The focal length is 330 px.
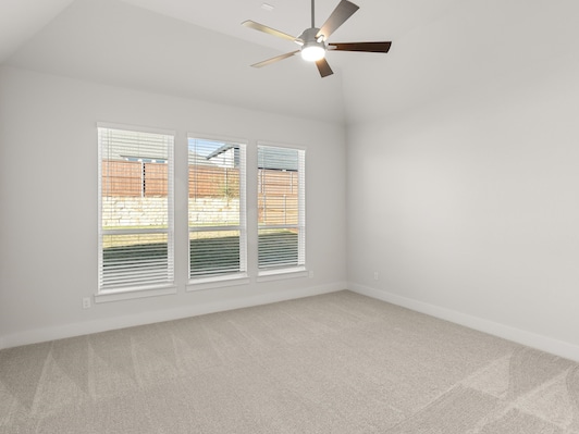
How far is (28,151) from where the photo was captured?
11.6 feet

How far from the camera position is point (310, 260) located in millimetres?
5495

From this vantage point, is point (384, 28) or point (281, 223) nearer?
point (384, 28)

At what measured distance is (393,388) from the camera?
2591 millimetres

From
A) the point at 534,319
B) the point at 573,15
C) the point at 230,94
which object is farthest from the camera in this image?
the point at 230,94

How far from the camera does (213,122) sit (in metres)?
4.60

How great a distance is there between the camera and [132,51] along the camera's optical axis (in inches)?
143

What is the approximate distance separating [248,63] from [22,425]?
406 cm

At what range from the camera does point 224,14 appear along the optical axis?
11.2ft

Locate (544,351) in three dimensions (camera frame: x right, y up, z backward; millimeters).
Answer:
(2517, -1330, -3209)

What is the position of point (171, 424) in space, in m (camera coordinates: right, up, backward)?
(-0.77, -1.37, -2.19)

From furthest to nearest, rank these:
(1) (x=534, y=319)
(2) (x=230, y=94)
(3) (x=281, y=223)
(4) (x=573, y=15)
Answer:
(3) (x=281, y=223) > (2) (x=230, y=94) > (1) (x=534, y=319) > (4) (x=573, y=15)

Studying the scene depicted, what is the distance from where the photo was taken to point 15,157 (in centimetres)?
349

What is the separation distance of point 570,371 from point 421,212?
2294 millimetres

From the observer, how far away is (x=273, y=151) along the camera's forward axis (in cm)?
518

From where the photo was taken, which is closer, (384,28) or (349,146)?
(384,28)

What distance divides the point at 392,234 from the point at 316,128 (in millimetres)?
2129

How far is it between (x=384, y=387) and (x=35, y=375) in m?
2.92

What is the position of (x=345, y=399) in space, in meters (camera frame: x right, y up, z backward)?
(0.42, -1.36, -2.45)

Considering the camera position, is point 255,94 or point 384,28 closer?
point 384,28

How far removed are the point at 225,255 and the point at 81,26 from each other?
10.2 feet

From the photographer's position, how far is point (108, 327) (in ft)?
12.9

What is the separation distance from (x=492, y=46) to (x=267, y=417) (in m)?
3.98
